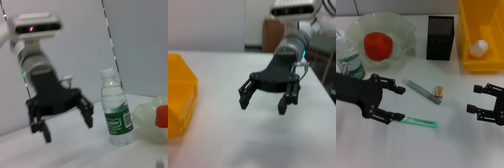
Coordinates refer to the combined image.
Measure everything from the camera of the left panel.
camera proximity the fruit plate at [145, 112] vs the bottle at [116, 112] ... The bottle
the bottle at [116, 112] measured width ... 5.8 centimeters
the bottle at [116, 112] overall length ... 17.5 centimeters
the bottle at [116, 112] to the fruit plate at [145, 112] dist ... 11.8 centimeters
